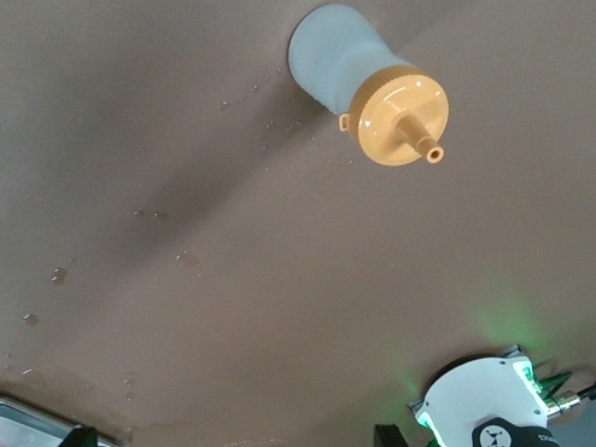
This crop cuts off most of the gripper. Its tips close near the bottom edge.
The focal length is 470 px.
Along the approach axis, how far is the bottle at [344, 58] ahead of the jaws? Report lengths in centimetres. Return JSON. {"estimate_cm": 15.4}
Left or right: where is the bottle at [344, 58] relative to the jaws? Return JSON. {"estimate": "right"}
